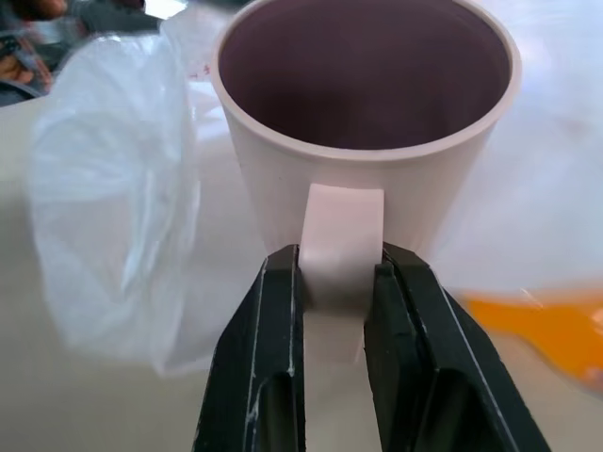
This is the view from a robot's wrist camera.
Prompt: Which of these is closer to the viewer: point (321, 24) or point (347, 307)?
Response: Point (347, 307).

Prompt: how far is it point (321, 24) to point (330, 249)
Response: 77 mm.

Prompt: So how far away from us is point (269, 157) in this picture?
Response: 86 mm.

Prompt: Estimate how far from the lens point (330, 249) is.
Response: 76 mm.

